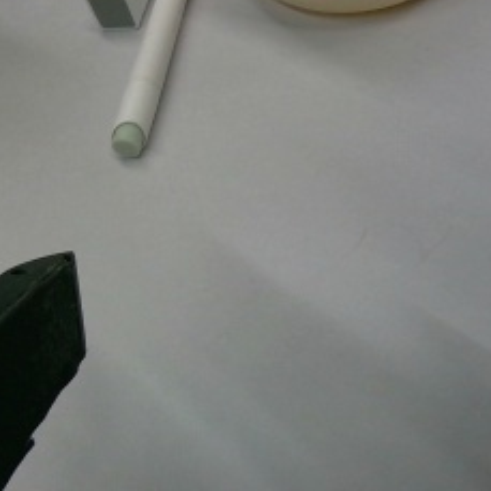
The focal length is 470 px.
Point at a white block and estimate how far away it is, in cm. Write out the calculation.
Pixel: (123, 1)
Edge pixels: (88, 3), (146, 3)
Size in pixels = 146 - 88 = 58 px
Actual size ≈ 2.5 cm
Distance = focal length * actual size / size in pixels = 470 * 2.5 / 58 = 20.3 cm
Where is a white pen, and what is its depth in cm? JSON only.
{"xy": [153, 67], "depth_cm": 17.9}
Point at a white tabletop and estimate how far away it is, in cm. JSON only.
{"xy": [369, 191], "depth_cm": 14.9}
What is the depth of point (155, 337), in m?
0.133
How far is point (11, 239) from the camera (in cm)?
15.8
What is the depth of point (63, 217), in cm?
15.9
